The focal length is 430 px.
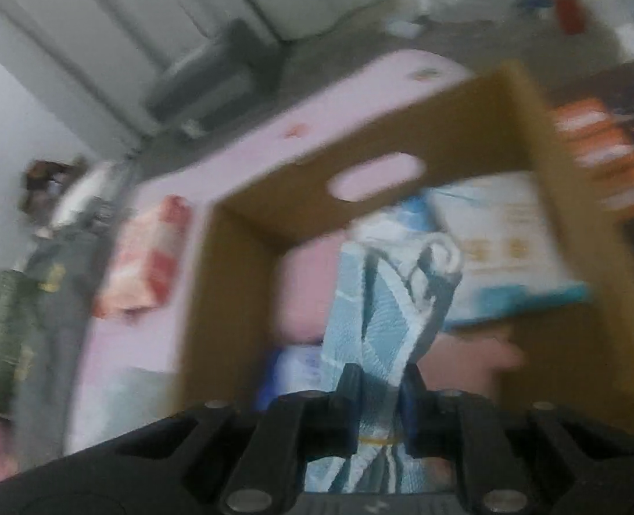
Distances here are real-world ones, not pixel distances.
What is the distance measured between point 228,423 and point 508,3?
1.680 meters

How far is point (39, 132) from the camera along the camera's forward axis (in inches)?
104.09

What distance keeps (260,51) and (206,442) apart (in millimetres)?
2276

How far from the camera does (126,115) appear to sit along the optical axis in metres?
2.744

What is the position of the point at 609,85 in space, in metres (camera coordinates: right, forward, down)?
(0.353, 0.417, -0.222)

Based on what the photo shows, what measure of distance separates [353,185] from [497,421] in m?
0.338

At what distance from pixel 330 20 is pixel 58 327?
209.7 centimetres

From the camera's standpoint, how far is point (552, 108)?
44.5 cm

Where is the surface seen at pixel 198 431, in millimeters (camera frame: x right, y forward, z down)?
(-23, 76, 33)

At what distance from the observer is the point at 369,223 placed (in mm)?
397

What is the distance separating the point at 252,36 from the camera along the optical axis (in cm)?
205.2

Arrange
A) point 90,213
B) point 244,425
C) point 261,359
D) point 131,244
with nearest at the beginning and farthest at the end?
point 244,425 < point 261,359 < point 131,244 < point 90,213

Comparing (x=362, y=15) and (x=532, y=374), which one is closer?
(x=532, y=374)

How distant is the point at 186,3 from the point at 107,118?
1.177m

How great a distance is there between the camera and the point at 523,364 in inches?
10.61

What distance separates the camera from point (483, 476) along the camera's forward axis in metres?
0.058

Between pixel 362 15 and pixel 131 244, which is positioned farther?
pixel 362 15

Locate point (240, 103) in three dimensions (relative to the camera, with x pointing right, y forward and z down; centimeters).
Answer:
(-37.0, 192.7, -71.9)

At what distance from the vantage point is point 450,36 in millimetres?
1447

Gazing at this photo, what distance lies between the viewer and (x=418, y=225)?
0.361 metres

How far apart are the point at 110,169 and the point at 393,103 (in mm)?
737

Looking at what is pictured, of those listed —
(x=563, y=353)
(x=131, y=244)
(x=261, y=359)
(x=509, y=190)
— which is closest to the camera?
(x=563, y=353)

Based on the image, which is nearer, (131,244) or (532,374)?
(532,374)
